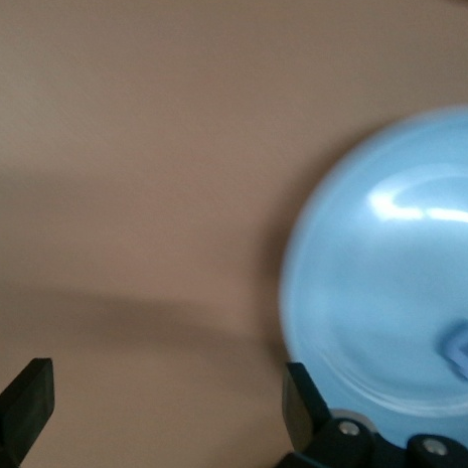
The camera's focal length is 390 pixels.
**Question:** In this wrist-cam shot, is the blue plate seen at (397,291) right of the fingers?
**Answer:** Yes.

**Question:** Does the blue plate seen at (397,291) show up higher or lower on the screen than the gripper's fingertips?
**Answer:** Higher.

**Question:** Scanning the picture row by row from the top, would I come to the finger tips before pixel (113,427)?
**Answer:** Yes.

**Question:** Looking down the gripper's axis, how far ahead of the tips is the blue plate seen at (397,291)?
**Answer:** 6.1 centimeters.

